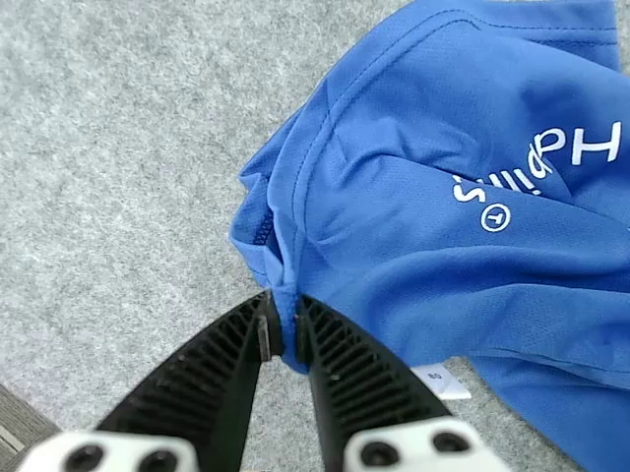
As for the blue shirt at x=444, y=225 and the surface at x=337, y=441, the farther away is the blue shirt at x=444, y=225.
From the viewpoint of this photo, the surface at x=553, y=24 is 18.3 cm away.
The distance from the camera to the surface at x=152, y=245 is 21.7 cm.
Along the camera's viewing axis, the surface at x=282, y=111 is 20.2 cm out.
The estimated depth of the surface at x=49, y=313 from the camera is 22.6 cm.
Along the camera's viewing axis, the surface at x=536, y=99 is 18.1 cm out.
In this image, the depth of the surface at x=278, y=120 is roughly 20.3 cm.
